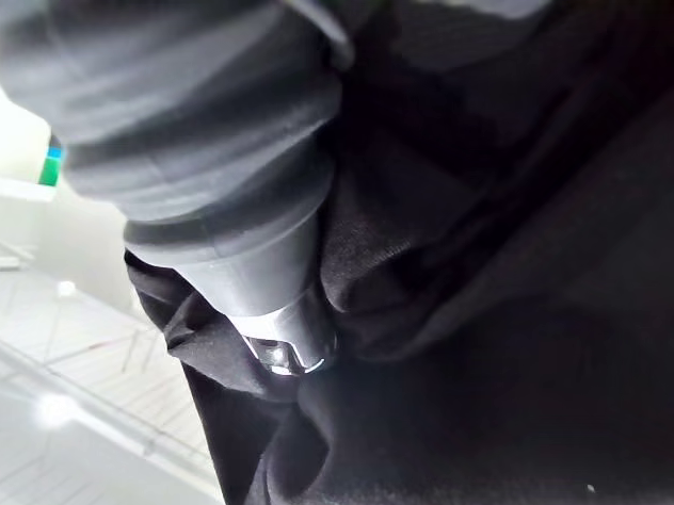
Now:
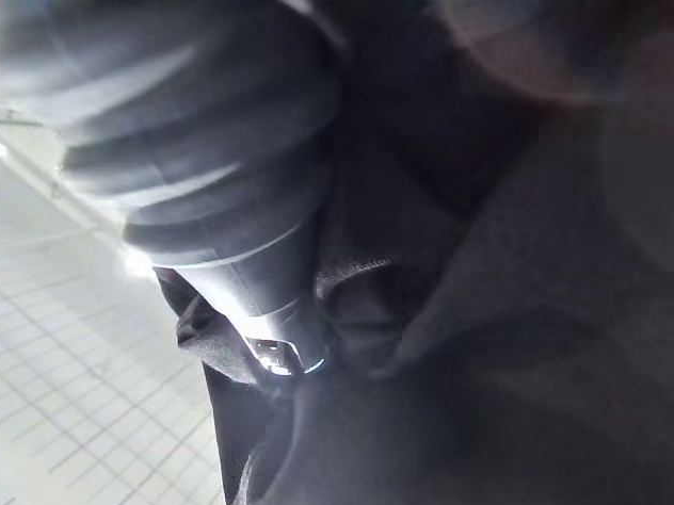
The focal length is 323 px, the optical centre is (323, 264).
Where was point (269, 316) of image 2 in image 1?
moved
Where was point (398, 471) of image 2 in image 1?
out of view
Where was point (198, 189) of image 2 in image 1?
moved
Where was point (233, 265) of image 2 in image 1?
moved
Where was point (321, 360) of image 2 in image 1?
moved
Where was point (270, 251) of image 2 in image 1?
moved
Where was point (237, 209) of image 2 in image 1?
moved
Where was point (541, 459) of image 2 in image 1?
out of view
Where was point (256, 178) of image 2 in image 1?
moved
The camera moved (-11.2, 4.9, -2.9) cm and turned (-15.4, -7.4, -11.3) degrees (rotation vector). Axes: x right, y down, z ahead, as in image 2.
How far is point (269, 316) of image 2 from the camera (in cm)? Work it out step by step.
Same point in image 1: it moved, so can't triangulate
Estimated depth: about 7.9 cm
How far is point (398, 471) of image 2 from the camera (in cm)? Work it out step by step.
Same point in image 1: out of view, so can't triangulate
Estimated depth: about 7.3 cm
